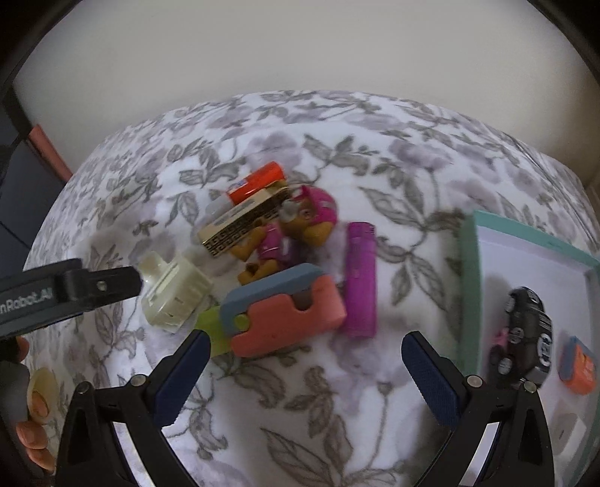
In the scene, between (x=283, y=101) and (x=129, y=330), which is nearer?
(x=129, y=330)

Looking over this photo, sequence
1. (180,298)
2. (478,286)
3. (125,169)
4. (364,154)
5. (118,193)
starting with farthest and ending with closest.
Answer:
(125,169) → (118,193) → (364,154) → (180,298) → (478,286)

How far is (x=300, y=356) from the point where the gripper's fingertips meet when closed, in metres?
0.021

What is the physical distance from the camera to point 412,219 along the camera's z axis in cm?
16.6

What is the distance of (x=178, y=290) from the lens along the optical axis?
13.2cm

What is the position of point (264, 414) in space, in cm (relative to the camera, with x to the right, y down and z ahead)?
(-2.5, 9.3, 11.9)

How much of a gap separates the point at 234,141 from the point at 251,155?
45mm

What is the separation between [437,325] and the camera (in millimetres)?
130

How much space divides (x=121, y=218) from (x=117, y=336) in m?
0.153

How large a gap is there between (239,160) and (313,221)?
13.6 cm

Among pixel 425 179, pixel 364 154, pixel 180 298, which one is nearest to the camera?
pixel 180 298

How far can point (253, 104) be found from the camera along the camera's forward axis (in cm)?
29.1

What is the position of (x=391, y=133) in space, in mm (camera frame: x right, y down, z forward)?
(97, -145, 215)

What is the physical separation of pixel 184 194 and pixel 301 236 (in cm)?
14.9

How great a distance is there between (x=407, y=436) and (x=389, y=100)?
0.380 metres

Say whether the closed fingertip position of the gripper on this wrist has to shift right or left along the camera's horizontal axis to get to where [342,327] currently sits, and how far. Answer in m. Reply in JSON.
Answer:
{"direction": "right", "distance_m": 0.023}

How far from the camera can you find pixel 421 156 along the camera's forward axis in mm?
195

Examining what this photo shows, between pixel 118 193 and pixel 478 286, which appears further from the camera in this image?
pixel 118 193

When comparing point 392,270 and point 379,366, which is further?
point 392,270

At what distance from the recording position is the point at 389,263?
15.3cm

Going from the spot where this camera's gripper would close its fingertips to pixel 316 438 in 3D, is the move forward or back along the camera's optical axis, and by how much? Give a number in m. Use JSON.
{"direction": "back", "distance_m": 0.020}

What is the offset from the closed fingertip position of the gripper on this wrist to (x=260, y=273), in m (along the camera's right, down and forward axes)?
(-0.028, -0.031, 0.012)

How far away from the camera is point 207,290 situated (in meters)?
0.160

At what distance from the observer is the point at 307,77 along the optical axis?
0.286m

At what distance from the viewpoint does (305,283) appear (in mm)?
127

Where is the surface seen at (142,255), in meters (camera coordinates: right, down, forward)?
(-0.159, -0.009, 0.187)

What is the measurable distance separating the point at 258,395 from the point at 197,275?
0.288 feet
